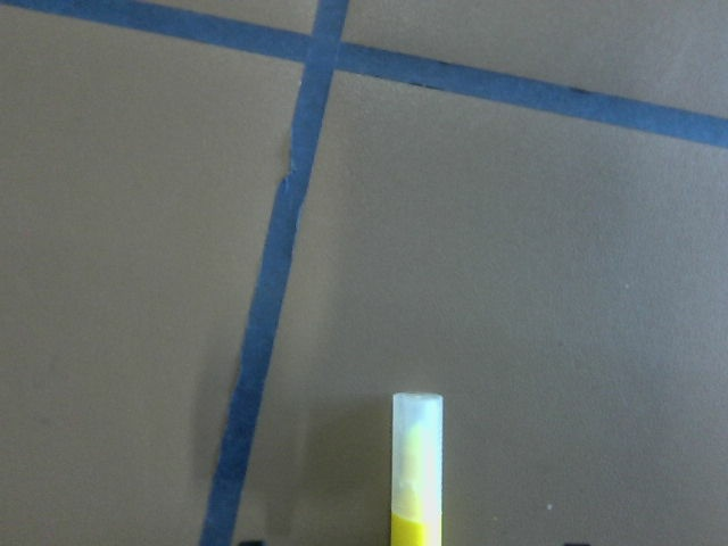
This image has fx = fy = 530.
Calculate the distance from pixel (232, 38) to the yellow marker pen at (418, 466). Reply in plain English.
Roughly 15.6 centimeters in a straight line.
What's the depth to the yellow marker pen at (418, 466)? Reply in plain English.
I'd say 16.3 centimeters.
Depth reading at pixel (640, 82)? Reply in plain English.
Roughly 18.3 centimeters.
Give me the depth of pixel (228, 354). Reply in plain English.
It's about 17.4 centimeters away.
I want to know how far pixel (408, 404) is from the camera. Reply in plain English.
Its depth is about 16.5 centimeters.
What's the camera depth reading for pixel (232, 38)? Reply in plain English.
Approximately 18.2 centimeters.
